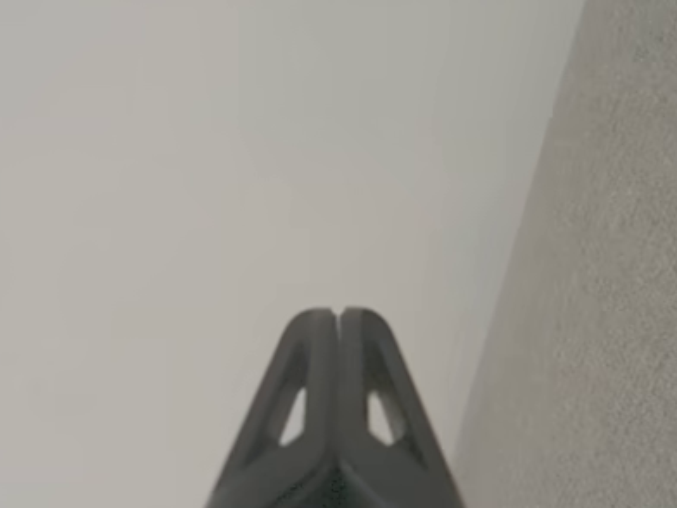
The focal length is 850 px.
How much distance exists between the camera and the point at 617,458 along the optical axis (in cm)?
31.1

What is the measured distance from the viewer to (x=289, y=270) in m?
0.582

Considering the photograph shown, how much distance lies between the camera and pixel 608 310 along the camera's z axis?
1.063 feet

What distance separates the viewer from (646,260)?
29.6 cm

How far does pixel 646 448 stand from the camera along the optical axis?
28.9 centimetres

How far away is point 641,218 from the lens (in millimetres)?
300

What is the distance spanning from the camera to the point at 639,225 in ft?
0.994

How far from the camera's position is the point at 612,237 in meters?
0.328

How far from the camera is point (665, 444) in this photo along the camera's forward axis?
0.908 feet
